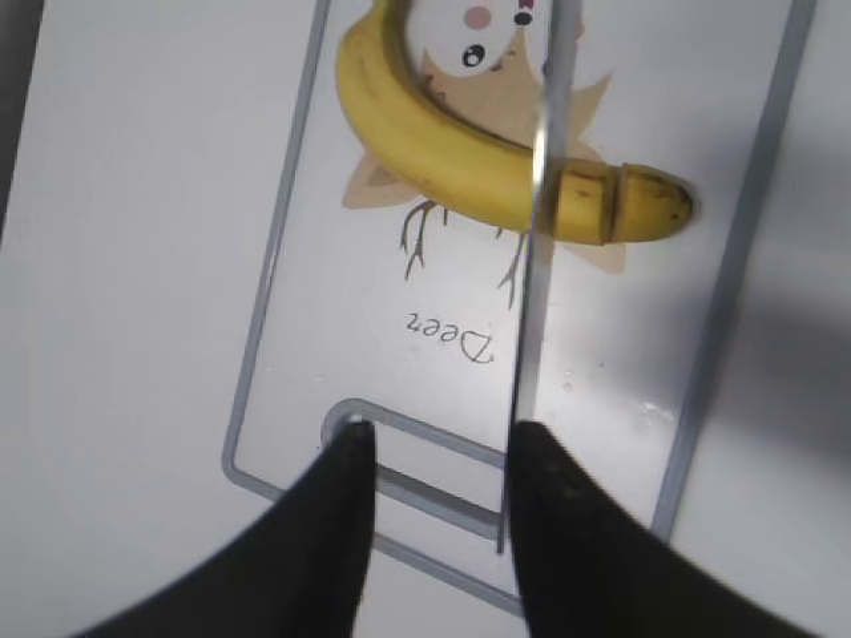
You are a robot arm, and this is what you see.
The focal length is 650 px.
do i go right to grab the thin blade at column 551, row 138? yes
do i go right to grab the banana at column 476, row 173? yes
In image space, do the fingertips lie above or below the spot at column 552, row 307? In the photo, the fingertips are below the spot at column 552, row 307.
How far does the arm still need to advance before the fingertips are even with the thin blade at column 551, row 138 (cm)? 19.3 cm forward.
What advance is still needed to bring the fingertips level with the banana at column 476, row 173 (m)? 0.166 m ahead.
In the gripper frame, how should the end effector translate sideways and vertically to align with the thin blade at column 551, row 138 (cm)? Shift 5.0 cm right and 3.7 cm up.
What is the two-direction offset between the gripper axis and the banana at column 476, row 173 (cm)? It's 1.6 cm right and 2.6 cm up.
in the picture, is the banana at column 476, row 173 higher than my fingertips Yes.
